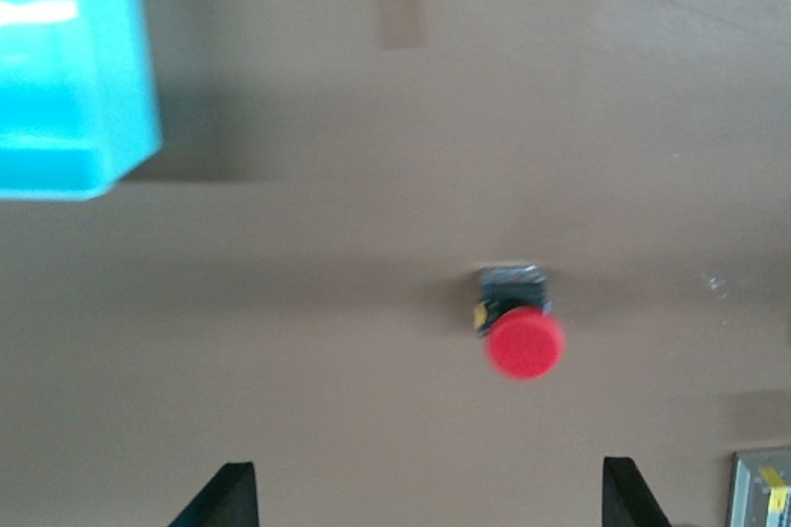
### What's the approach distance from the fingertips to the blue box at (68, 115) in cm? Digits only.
16.1

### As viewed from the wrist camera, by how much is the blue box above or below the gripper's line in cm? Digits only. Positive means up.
12.2

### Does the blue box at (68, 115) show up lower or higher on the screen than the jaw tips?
higher

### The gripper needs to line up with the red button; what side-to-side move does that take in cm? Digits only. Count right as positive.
3.9

